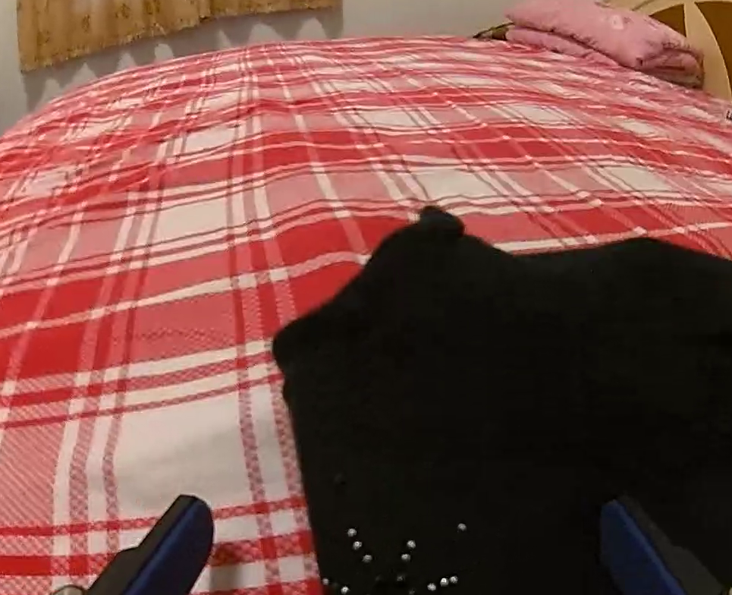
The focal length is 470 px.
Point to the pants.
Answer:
(606, 418)

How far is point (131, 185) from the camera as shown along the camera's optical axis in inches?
12.12

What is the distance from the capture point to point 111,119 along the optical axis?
0.513 m

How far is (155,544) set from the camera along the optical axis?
81 millimetres

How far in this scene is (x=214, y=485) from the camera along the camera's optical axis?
0.405 feet

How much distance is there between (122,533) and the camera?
109 mm

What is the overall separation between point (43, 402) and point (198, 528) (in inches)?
3.96

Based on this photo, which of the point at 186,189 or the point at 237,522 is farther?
the point at 186,189

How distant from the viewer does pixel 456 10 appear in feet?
6.538

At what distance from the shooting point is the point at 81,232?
0.837ft

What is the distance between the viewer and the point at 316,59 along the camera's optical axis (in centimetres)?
78.7

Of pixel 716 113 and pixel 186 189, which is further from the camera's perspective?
pixel 716 113

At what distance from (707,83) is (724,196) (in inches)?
49.24

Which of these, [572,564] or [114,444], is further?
[114,444]

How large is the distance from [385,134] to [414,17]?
2.062m

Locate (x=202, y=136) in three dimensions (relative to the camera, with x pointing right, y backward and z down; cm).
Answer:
(-14.8, -38.7, -14.9)

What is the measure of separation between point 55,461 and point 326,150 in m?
0.274

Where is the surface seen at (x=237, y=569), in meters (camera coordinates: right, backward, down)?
(-0.036, -0.104, 0.070)
